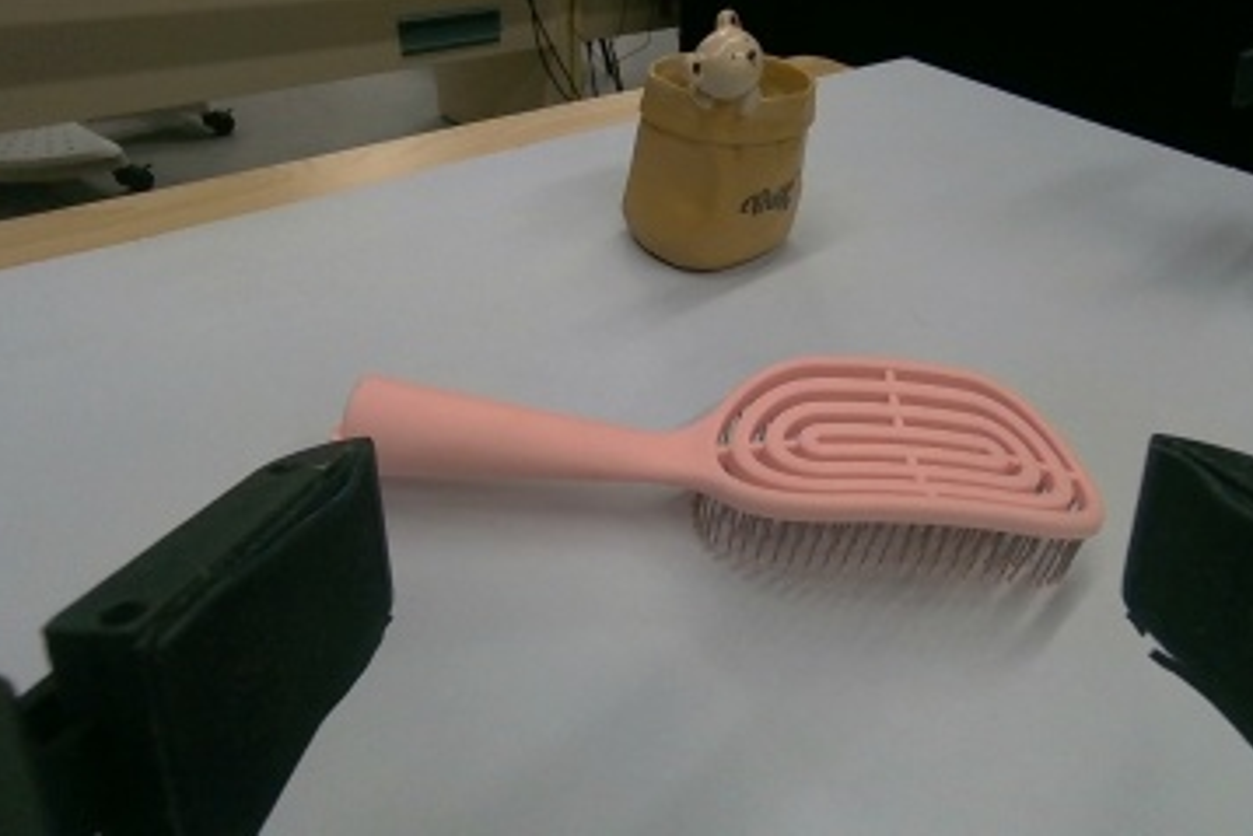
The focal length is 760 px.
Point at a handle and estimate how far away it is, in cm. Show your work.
Location: (446, 435)
Opposite edges: (343, 418), (691, 480)
Size in the image = √((691 − 343)² + (480 − 418)²) = 353 px
Real size ≈ 9.9 cm
Depth = focal length × real size / size in the image = 760 × 9.9 / 353 = 21.3 cm
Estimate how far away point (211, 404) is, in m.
0.258
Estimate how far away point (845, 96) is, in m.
0.567
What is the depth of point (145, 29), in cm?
114.9
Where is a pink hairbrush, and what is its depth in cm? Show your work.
Location: (869, 459)
Opposite edges: (341, 425), (1091, 481)
Size in the image = √((1091 − 341)² + (481 − 425)²) = 752 px
Real size ≈ 21.6 cm
Depth = focal length × real size / size in the image = 760 × 21.6 / 752 = 21.8 cm
